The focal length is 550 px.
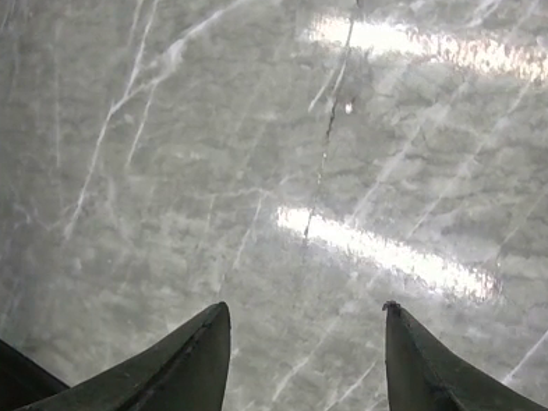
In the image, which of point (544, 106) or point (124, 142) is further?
point (124, 142)

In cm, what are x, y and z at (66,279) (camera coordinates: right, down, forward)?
(-15.5, 5.6, 42.2)

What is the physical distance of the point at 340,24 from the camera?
274mm

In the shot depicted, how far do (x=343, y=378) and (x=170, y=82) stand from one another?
0.659ft

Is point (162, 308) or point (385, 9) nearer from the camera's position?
point (385, 9)

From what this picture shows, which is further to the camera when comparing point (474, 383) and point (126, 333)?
point (126, 333)

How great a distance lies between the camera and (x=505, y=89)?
0.231 meters

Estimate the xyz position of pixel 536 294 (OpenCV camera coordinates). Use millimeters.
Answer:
(115, 39, 229)

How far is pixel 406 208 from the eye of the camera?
26.1 cm

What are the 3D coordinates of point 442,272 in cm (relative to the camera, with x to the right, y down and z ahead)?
(8.0, 3.2, 25.3)

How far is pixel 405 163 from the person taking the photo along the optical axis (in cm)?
26.0

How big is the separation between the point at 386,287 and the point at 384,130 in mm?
78

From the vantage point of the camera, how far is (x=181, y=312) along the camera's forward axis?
13.98 inches

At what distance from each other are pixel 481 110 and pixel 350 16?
0.081 m

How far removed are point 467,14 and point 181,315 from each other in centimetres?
24.1

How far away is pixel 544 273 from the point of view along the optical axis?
0.742ft

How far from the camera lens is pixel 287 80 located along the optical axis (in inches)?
11.60

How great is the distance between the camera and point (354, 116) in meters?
0.273

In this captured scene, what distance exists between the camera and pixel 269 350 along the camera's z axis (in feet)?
1.039

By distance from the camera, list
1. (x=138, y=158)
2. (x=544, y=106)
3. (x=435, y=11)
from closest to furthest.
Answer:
(x=544, y=106)
(x=435, y=11)
(x=138, y=158)

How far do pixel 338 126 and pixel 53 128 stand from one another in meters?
0.232

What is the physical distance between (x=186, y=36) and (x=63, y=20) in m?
0.113

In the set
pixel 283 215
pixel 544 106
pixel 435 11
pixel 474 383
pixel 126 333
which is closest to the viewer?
pixel 474 383
